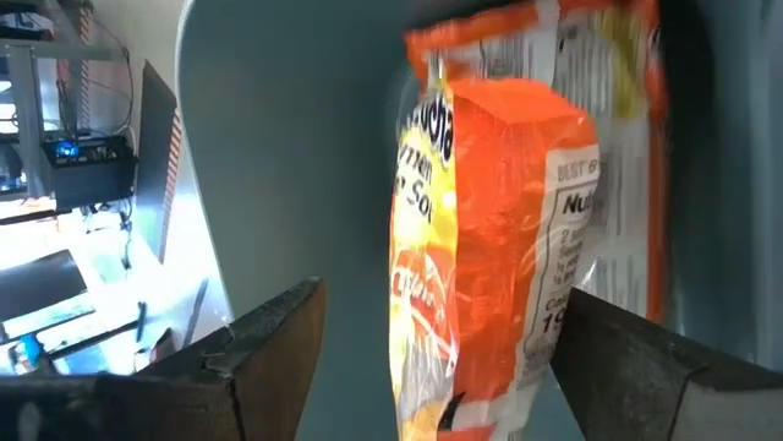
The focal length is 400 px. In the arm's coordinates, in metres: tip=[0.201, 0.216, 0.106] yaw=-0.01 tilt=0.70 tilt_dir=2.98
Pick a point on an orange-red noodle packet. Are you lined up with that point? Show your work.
Orange-red noodle packet: at (502, 245)
Going straight down, the gripper lands at: (431, 293)
Gap right in the picture ≈ 0.030 m
Gap up in the picture ≈ 0.024 m
Picture right, in the arm's axes = (cos(yaw), sin(yaw)) = (cos(-0.01), sin(-0.01)) = (1.000, -0.010)
Picture up, in the arm's axes = (-sin(yaw), cos(yaw)) = (0.010, 1.000)
Move = gap right · picture right + gap up · picture up = 0.030 · (1.000, -0.010) + 0.024 · (0.010, 1.000) = (0.030, 0.024) m
Target = tip + move = (0.201, 0.216) + (0.030, 0.024) = (0.231, 0.240) m
Distance to move = √(0.030² + 0.024²) = 0.038 m
Lined up (within 0.02 m)? 0.038 ≥ 0.02, so no
